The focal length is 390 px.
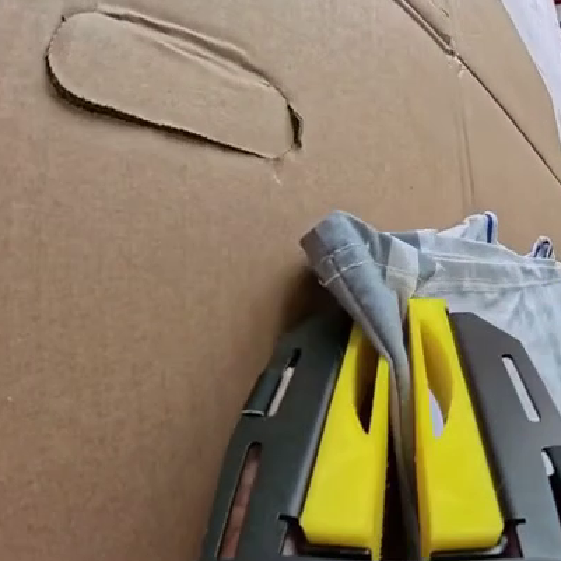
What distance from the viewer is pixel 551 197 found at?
0.57 metres

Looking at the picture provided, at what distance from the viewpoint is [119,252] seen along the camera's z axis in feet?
0.41

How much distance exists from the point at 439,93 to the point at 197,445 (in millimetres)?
309

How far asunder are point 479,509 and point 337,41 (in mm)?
234

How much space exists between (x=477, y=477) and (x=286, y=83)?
0.588 ft

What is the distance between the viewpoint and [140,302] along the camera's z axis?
128mm

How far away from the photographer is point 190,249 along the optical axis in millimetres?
142

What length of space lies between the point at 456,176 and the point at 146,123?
25.0cm

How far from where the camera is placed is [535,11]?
0.91 meters

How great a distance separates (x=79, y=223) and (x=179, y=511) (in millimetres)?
99

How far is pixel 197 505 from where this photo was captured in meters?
0.13

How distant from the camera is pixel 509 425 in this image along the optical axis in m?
0.07

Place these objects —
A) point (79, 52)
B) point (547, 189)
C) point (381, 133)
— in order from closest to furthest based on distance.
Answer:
point (79, 52) < point (381, 133) < point (547, 189)

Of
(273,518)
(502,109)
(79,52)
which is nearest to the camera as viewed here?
(273,518)

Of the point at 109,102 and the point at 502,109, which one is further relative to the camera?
the point at 502,109

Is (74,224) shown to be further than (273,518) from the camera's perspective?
Yes

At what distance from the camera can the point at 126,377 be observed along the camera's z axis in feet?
0.40

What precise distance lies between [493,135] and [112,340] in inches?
16.52

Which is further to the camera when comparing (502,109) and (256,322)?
(502,109)

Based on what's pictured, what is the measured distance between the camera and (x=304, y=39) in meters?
0.19

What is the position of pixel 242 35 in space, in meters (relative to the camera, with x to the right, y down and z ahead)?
(-0.023, -0.109, 0.162)

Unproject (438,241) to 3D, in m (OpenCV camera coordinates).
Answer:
(0.096, -0.025, 0.228)

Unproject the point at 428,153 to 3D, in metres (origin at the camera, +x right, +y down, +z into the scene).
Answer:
(0.104, -0.095, 0.264)
